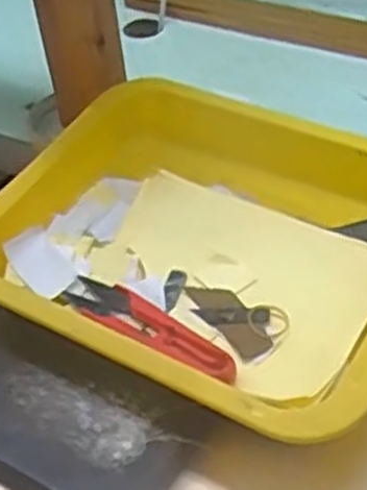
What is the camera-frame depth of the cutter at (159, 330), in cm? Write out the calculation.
Opposite edges: (63, 292), (236, 375)
Actual size parallel to the image plane ~ 10.5 cm
Size in pixels = sqrt((236 - 63)**2 + (375 - 292)**2) = 192 px
Focal length ~ 840 px
Depth = focal length * actual size / size in pixels = 840 * 10.5 / 192 = 45.9 cm
